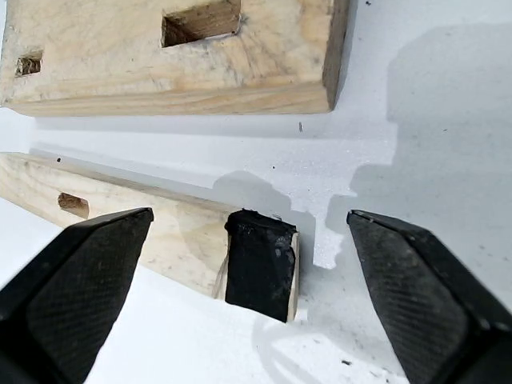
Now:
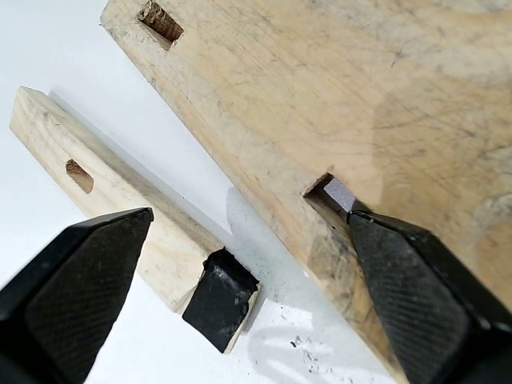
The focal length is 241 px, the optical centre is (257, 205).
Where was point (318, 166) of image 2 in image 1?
moved
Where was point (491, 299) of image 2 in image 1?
on the gripper
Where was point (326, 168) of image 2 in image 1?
moved
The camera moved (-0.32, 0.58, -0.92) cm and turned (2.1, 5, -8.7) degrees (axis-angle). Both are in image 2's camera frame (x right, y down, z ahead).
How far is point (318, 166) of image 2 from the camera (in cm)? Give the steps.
Same point in image 1: it moved, so can't triangulate
Depth by eye ~ 9.3 cm
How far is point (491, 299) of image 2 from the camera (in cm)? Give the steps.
Same point in image 1: it moves with the camera, so can't triangulate
Depth by eye ~ 5.2 cm
